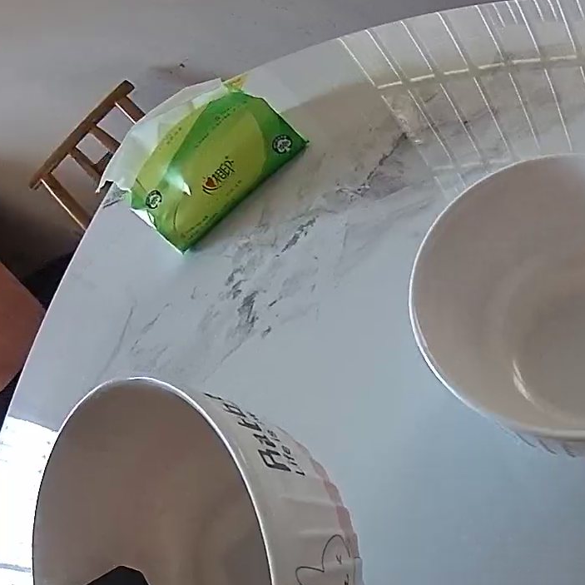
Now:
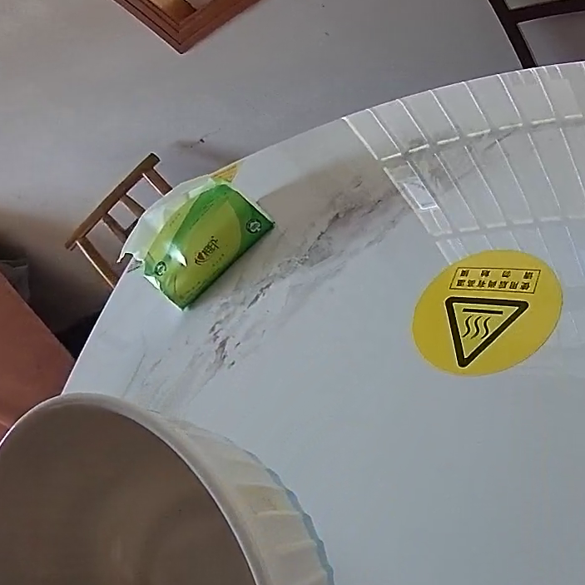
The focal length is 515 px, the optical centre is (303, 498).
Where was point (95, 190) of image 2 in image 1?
[61, 124]
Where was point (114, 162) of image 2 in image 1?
[83, 93]
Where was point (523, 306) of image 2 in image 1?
out of view
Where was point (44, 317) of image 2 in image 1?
[8, 263]
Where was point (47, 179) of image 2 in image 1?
[9, 116]
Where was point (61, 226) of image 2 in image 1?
[24, 165]
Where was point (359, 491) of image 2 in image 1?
[503, 550]
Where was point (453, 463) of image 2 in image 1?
out of view
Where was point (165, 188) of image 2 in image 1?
[140, 115]
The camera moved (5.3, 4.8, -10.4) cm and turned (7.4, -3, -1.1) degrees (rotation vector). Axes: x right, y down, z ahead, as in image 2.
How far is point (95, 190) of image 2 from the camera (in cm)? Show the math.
In image 1: (61, 124)
Lens distortion: too large to triangulate
Estimated depth: about 138.1 cm
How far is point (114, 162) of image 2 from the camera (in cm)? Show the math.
In image 1: (83, 93)
Lens distortion: too large to triangulate
Estimated depth: about 123.6 cm
